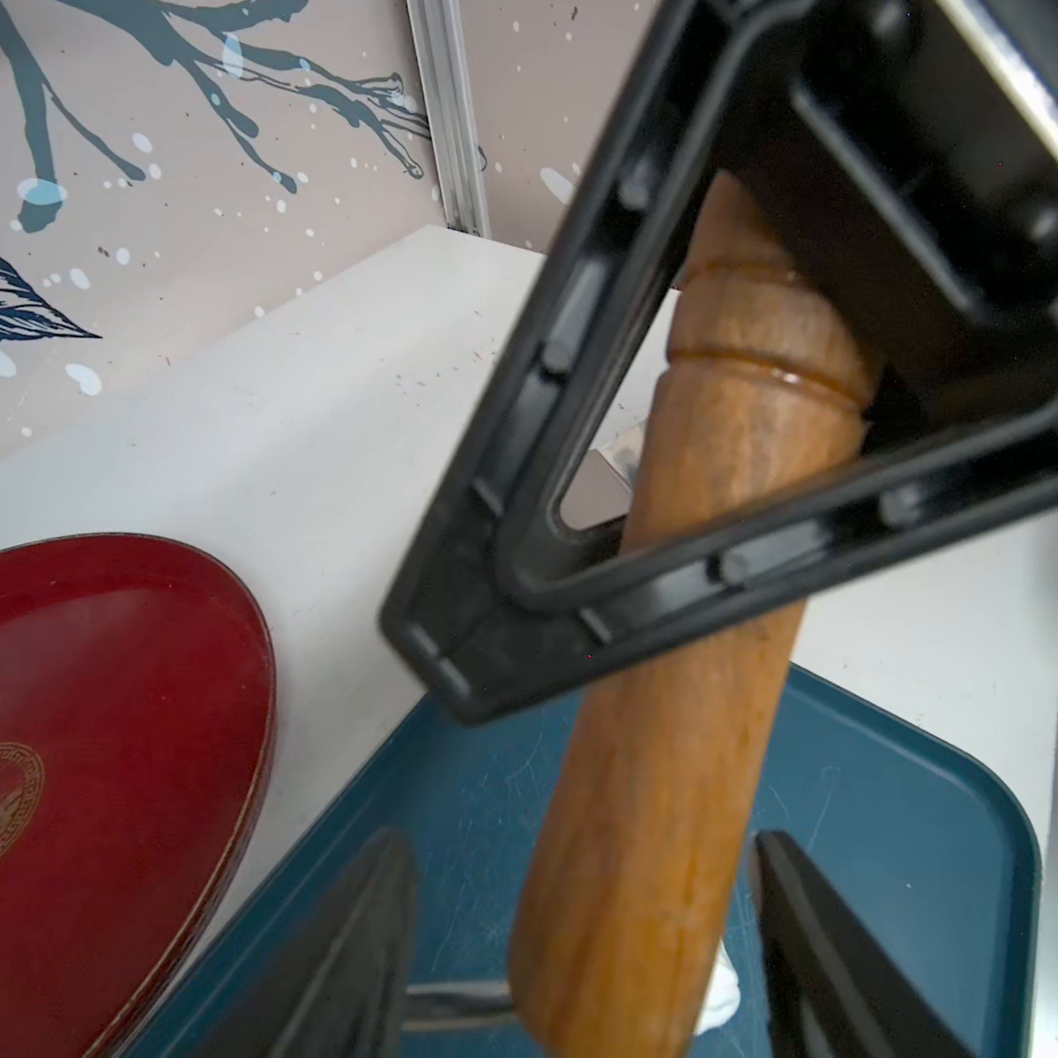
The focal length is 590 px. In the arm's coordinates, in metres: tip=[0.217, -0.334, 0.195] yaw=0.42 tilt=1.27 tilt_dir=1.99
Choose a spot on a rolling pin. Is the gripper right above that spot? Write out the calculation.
Rolling pin: pixel (668, 733)
Where the gripper would land: (589, 852)
Gap right in the picture ≈ 0.010 m
Gap up in the picture ≈ 0.000 m
Picture right, in the arm's axes = (cos(yaw), sin(yaw)) = (cos(0.42), sin(0.42)) = (0.913, 0.408)
Picture up, in the arm's axes = (-sin(yaw), cos(yaw)) = (-0.408, 0.913)
Move = gap right · picture right + gap up · picture up = 0.010 · (0.913, 0.408) + 0.000 · (-0.408, 0.913) = (0.009, 0.004) m
New position = tip + move = (0.217, -0.334) + (0.009, 0.004) = (0.226, -0.330) m
Length of the move = √(0.009² + 0.004²) = 0.010 m
Lined up (within 0.02 m)? 0.010 < 0.02, so yes
